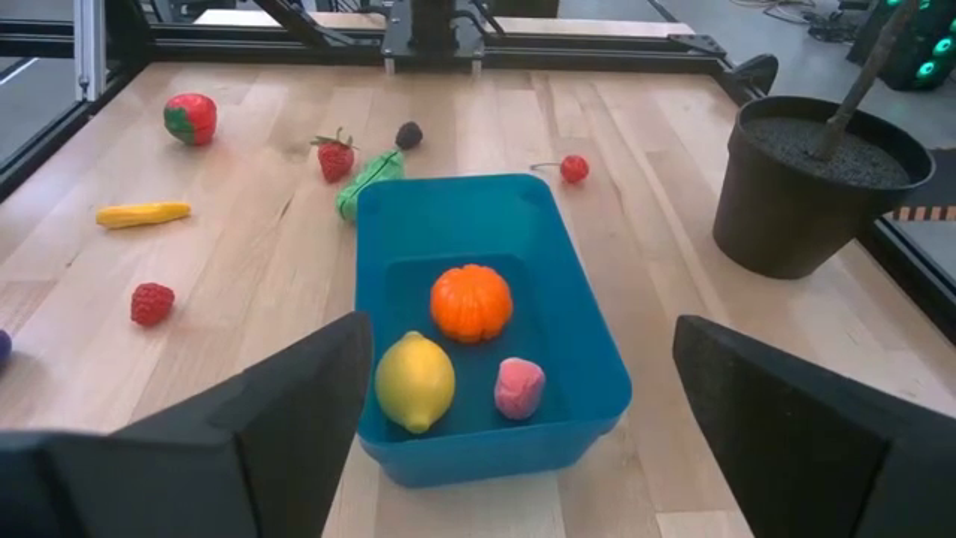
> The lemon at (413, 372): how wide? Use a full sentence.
The real-world width of the lemon at (413, 372) is close to 44 mm.
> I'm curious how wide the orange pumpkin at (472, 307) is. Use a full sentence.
To fit around the orange pumpkin at (472, 307), the fingers should spread 49 mm.
